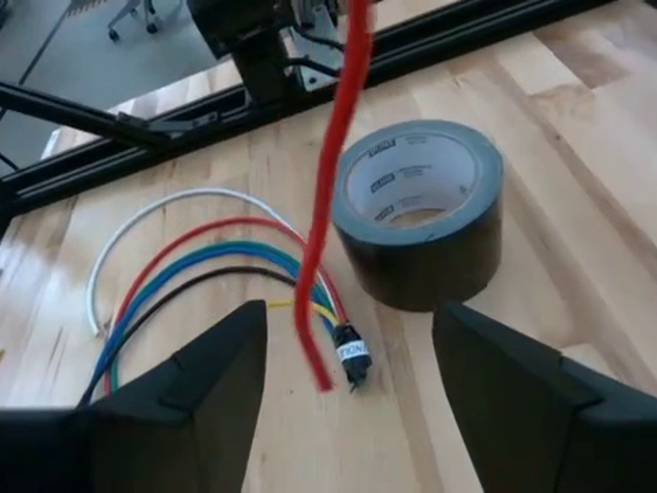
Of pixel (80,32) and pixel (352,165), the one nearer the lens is pixel (352,165).
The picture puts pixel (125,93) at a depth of 2.534 m.
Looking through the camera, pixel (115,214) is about 0.465 m away.
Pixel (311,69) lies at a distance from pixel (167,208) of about 0.208 m.
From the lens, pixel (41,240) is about 0.477 m away.
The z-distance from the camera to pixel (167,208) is 0.444 m.
